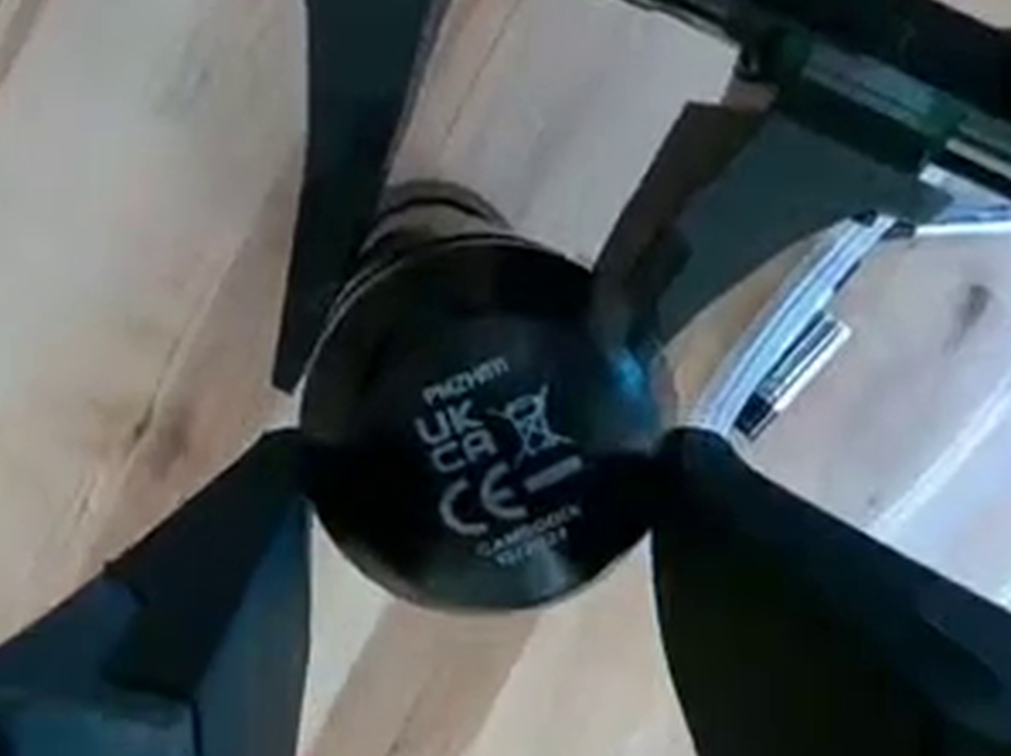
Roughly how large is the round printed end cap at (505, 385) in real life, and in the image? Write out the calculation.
Real span: about 3.6 cm
Edge pixels: (402, 593), (568, 261)
Span in the image = sqrt((568 - 402)^2 + (593 - 261)^2) = 371 px
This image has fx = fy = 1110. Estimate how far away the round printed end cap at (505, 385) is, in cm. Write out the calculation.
Distance = focal length * real span / span in the image = 1110 * 3.6 / 371 = 10.8 cm
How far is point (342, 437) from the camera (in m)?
0.102
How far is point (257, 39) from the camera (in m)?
0.316
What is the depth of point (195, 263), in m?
0.320
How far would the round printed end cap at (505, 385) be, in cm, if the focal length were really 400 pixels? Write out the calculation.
Distance = focal length * real span / span in the image = 400 * 3.6 / 371 = 3.9 cm
